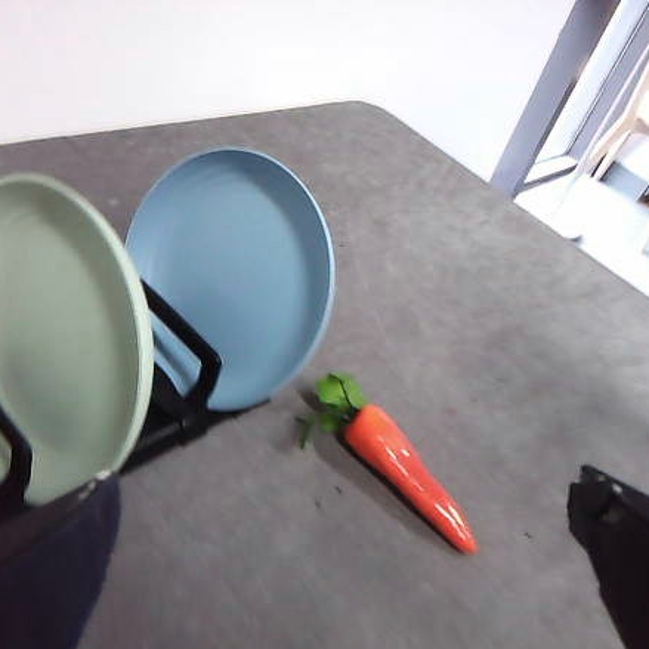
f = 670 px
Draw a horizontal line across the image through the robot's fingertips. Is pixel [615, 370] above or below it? Above
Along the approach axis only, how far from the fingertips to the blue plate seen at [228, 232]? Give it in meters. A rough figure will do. 0.42 m
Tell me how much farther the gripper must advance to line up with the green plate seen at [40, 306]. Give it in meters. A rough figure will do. 0.31 m
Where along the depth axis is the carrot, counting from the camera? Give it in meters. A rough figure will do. 0.55 m
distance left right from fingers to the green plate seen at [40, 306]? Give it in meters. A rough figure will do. Left 0.20 m
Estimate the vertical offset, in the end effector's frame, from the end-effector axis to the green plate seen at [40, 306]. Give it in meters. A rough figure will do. Down 0.05 m
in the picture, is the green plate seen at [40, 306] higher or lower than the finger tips Higher
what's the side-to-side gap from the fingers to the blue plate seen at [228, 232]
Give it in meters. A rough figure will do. Left 0.10 m
